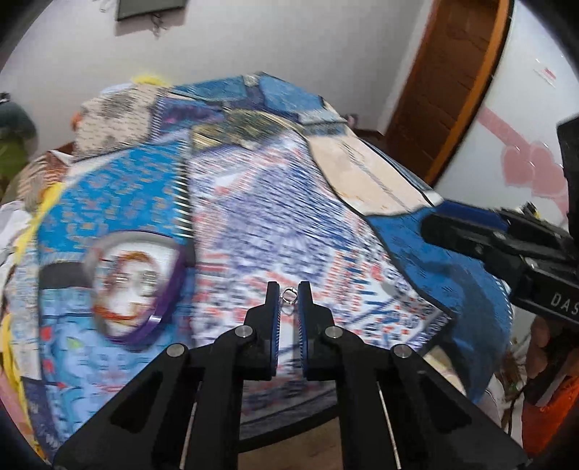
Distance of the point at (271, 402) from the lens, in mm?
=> That's 95 millimetres.
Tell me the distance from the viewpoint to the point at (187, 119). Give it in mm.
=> It's roughly 492 millimetres from the lens.
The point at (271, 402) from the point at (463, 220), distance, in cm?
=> I get 14.4 centimetres.
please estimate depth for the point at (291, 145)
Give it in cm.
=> Approximately 26.3 centimetres.
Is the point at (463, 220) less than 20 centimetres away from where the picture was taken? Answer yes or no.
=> yes
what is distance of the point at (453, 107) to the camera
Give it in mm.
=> Depth: 1160 millimetres.
